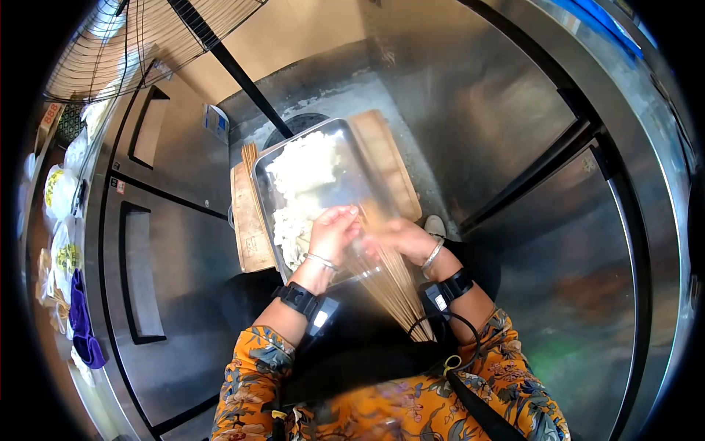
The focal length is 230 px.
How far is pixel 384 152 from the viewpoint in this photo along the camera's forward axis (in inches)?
21.08

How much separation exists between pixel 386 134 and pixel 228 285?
1.802 ft

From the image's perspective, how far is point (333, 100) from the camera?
3.506 feet

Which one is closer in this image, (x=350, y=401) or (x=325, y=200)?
(x=350, y=401)

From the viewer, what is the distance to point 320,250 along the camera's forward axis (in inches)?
13.58

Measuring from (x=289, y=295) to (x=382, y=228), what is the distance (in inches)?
7.29

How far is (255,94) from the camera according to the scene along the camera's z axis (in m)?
0.580

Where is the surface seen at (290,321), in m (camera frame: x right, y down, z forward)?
(-0.106, 0.144, 0.305)

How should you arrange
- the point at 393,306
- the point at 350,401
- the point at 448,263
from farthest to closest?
1. the point at 393,306
2. the point at 448,263
3. the point at 350,401

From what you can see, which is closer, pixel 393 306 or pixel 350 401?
pixel 350 401

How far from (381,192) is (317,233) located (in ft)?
0.696

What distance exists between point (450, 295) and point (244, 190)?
58.5 centimetres

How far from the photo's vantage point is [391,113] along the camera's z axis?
104.6 centimetres

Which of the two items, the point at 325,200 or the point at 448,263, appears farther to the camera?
the point at 325,200

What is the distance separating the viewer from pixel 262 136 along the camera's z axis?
3.469ft

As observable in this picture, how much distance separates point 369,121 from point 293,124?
594 mm

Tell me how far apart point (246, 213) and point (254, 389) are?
0.479 m

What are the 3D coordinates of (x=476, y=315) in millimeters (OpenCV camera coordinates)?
(185, 145, 311)

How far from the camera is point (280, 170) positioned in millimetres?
498

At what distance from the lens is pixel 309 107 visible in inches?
41.69

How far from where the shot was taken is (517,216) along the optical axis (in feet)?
1.422

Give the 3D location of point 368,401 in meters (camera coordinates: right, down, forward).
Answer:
(0.007, 0.192, 0.194)

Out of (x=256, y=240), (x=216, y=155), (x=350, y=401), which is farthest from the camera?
(x=216, y=155)
